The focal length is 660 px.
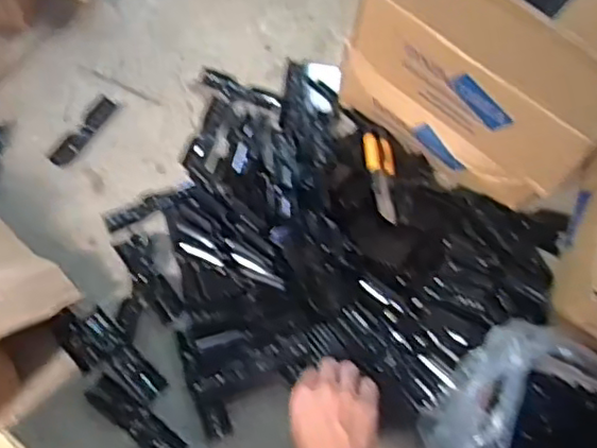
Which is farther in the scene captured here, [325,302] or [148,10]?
[148,10]

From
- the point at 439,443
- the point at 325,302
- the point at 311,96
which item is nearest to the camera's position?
the point at 439,443

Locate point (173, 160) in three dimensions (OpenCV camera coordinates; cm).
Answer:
(-17.7, -9.1, 91.8)

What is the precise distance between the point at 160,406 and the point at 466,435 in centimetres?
33.0

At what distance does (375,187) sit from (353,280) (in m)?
0.12

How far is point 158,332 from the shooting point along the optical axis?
2.629 ft

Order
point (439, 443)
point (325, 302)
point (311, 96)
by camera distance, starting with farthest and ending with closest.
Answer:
point (311, 96)
point (325, 302)
point (439, 443)

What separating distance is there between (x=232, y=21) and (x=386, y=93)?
0.33 m

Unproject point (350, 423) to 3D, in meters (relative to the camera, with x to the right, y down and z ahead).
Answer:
(0.047, 0.183, 0.662)

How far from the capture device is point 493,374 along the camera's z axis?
0.69 metres

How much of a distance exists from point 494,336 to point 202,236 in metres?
0.34

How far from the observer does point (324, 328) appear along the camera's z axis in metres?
0.78

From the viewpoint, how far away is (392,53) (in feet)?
2.56

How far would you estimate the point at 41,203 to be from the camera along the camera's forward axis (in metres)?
0.87

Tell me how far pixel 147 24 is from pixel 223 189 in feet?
1.18

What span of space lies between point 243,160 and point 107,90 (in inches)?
9.72

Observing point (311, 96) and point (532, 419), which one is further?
point (311, 96)

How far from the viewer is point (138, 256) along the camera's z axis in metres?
0.84

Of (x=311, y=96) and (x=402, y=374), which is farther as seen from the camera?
(x=311, y=96)

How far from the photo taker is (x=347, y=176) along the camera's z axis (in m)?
0.85

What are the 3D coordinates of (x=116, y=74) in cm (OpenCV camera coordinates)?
(-27.8, -22.7, 96.8)

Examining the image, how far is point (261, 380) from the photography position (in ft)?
2.51

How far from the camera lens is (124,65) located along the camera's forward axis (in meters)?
0.98
